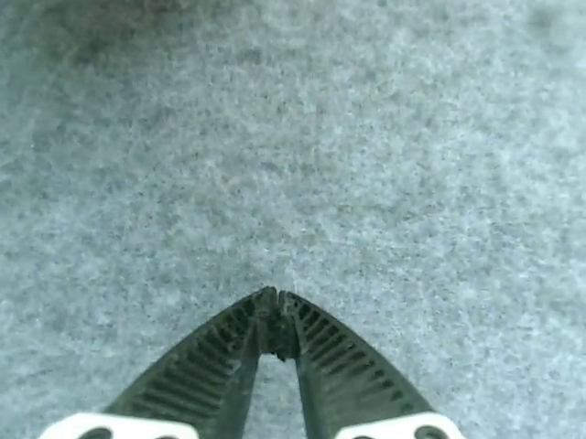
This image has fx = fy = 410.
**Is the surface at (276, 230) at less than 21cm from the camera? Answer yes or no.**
yes

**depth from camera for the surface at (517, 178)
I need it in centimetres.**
14.6

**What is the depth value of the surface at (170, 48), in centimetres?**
14.8

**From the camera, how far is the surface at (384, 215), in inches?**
5.6

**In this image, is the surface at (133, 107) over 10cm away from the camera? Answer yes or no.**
yes

